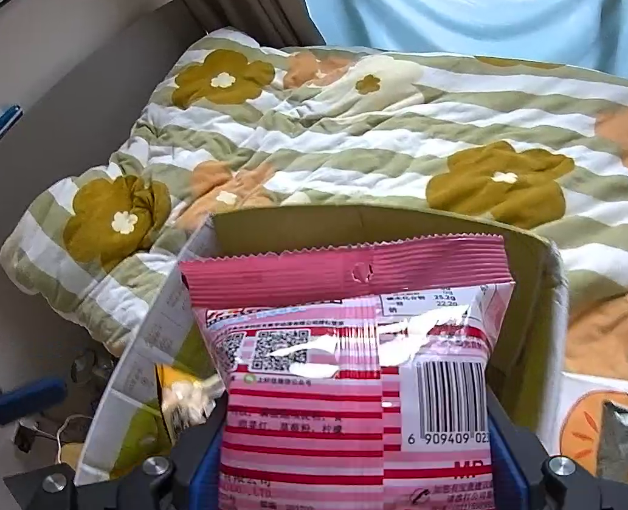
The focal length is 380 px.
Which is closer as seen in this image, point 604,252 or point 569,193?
point 604,252

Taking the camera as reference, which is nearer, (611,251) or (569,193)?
(611,251)

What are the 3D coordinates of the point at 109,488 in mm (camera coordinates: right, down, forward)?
(-54, 56, 70)

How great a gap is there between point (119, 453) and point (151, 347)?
83 mm

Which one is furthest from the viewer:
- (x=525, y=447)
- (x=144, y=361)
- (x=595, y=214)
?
(x=595, y=214)

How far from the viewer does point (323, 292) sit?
0.357 ft

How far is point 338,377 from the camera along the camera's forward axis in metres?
0.090

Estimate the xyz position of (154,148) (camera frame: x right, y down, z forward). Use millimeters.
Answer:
(-424, -286, 897)

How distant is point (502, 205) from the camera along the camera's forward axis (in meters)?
0.552

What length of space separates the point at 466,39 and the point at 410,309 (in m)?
1.302

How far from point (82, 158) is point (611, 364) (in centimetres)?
127.9

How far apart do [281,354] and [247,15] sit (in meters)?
1.411

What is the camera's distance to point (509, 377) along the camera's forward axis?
218 millimetres

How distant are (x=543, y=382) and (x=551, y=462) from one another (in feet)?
0.283

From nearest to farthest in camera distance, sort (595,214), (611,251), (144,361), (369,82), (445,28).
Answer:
1. (144,361)
2. (611,251)
3. (595,214)
4. (369,82)
5. (445,28)

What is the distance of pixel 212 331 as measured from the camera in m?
0.107

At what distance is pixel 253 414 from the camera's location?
0.289 ft

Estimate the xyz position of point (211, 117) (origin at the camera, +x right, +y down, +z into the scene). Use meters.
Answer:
(-0.273, -0.363, 0.907)

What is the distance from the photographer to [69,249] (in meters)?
0.711

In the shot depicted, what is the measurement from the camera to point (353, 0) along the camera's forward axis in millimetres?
1128

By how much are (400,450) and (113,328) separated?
74.7cm

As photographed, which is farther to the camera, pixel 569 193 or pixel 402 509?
pixel 569 193

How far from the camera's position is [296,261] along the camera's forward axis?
114mm
